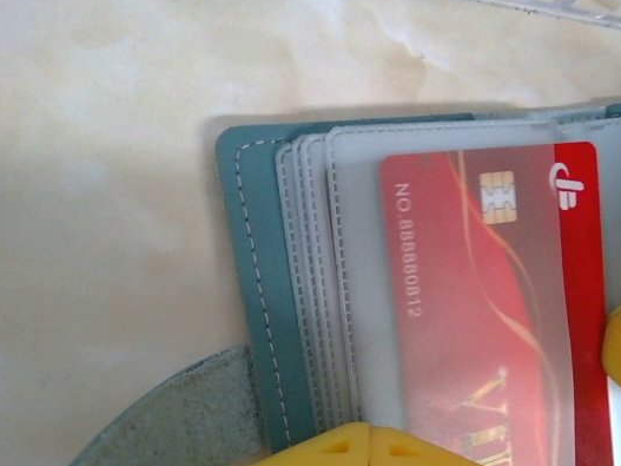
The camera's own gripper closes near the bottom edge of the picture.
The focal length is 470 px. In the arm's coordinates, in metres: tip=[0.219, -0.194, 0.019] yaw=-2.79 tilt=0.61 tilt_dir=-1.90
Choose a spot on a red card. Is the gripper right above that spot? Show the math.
Red card: at (480, 293)
Where the gripper would land: (355, 438)
Gap right in the image ~ 0.023 m
Gap up in the image ~ 0.032 m
Image right, in the arm's axes = (cos(yaw), sin(yaw)) = (cos(-2.79), sin(-2.79)) = (-0.939, -0.344)
Image up, in the arm's axes = (-sin(yaw), cos(yaw)) = (0.344, -0.939)
Move = gap right * image right + gap up * image up = 0.023 * (-0.939, -0.344) + 0.032 * (0.344, -0.939) = (-0.011, -0.038) m
New position = tip + move = (0.219, -0.194) + (-0.011, -0.038) = (0.208, -0.232) m
Distance to move = sqrt((-0.011)**2 + (-0.038)**2) = 0.040 m
Lined up (within 0.02 m)? 0.040 >= 0.02, so no
